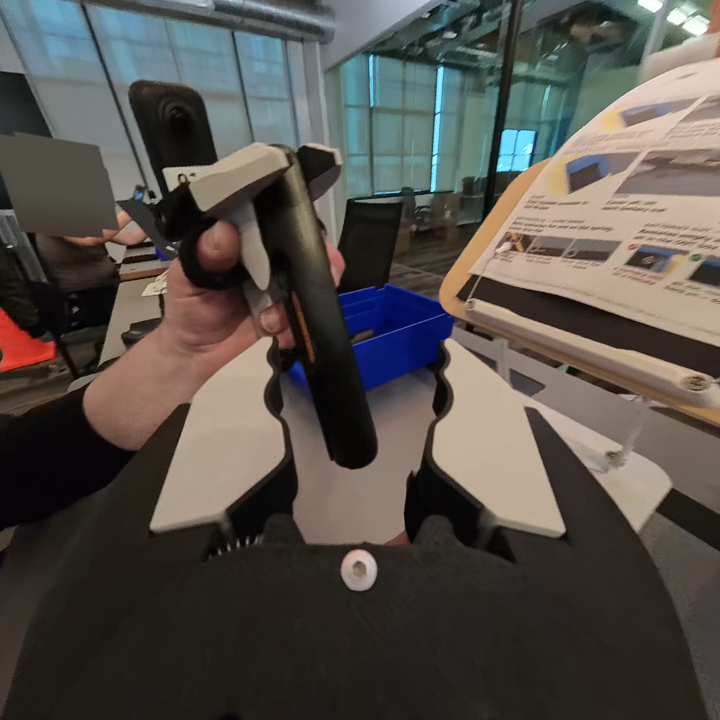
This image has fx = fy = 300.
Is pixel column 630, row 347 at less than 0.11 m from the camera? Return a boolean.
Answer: false
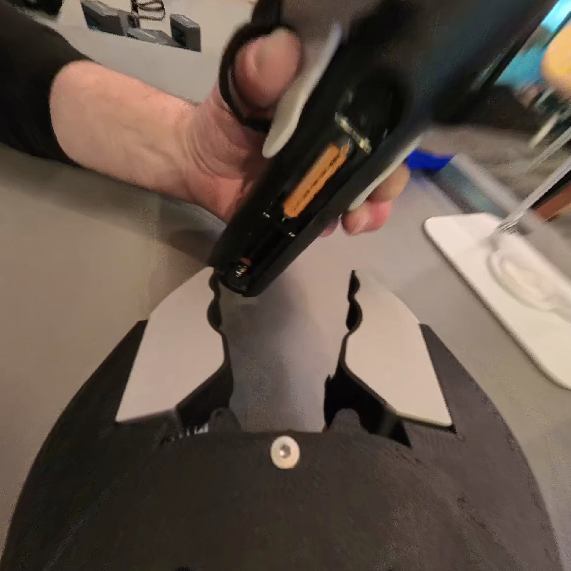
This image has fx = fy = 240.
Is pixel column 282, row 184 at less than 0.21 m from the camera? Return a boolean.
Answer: true
